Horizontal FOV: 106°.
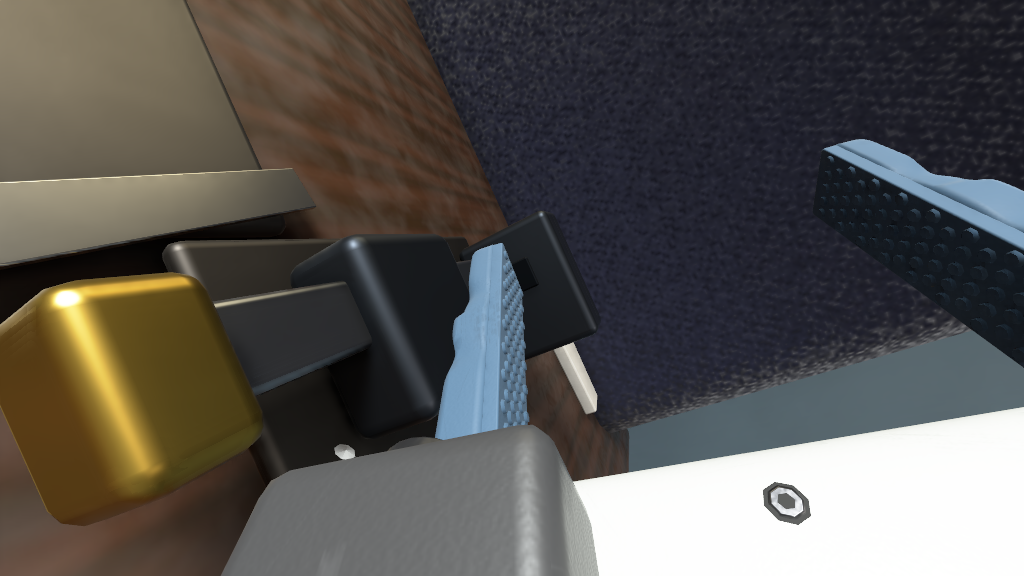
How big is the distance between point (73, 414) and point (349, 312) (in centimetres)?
10.0

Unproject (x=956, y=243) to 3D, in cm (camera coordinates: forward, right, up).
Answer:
(8.0, 9.1, 0.9)

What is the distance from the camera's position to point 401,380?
183 mm

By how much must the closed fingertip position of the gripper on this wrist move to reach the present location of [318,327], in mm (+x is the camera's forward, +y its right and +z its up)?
(23, -80, -24)

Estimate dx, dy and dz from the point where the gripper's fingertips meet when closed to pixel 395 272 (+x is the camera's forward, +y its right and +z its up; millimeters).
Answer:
(62, -60, 0)

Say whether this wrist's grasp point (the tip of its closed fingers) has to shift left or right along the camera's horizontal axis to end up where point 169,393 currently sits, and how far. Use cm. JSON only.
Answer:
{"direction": "left", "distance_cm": 8.1}

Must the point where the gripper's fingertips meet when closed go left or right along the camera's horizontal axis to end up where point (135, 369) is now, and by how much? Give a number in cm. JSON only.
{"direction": "left", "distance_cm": 8.5}

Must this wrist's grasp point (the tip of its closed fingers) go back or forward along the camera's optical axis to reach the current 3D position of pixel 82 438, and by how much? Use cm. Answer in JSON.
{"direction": "back", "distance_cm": 5.5}

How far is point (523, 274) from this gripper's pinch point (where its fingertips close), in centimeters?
23.9

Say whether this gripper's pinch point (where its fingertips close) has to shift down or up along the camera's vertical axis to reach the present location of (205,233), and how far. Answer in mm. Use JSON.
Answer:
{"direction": "up", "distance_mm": 20}

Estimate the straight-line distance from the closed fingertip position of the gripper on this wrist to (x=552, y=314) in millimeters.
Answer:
243

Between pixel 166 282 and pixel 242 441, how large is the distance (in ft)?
0.150

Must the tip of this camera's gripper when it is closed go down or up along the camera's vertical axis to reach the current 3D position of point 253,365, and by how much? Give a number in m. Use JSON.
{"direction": "down", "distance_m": 0.033}

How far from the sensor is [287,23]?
0.346 metres

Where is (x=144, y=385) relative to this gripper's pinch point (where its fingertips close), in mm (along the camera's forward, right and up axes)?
(-49, -84, -30)

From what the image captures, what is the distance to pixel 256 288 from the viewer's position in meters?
0.185

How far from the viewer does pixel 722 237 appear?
0.617 m

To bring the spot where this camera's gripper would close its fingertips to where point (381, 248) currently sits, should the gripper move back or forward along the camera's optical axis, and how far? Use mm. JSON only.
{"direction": "forward", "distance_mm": 60}

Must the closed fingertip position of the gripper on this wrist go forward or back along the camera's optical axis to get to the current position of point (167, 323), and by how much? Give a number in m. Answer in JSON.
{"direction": "back", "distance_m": 0.040}

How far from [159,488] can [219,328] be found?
0.040 m
